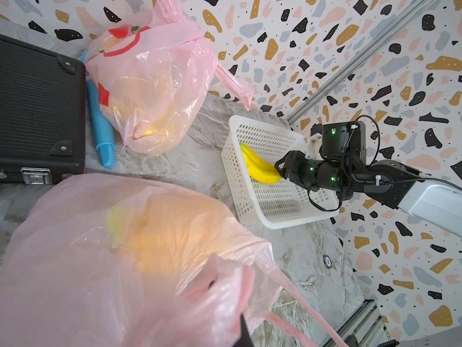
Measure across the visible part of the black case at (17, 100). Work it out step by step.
True span ~ 20.5 cm
Edges: (17, 40), (17, 182)
Apparent span = 182 - 40 = 142 px
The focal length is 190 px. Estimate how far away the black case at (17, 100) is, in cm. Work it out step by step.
Distance = focal length * true span / apparent span = 190 * 20.5 / 142 = 27.4 cm
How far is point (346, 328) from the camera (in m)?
0.54
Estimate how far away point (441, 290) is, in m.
0.56
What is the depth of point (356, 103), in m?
0.71
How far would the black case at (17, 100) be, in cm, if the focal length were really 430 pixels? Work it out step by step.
Distance = focal length * true span / apparent span = 430 * 20.5 / 142 = 62.1 cm
